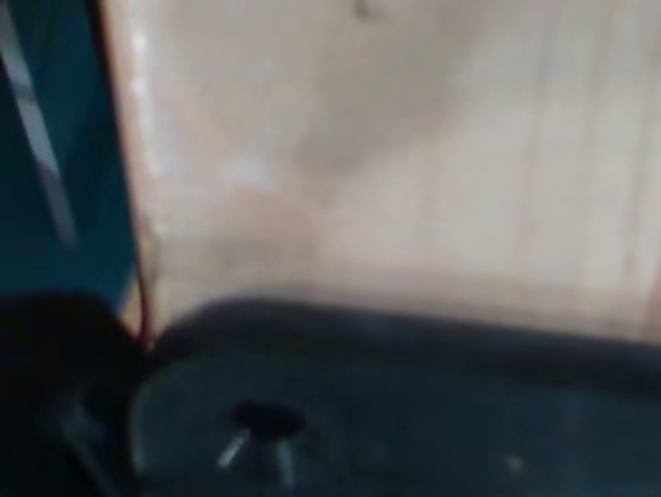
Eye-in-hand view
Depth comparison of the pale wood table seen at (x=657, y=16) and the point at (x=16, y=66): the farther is the point at (x=16, y=66).
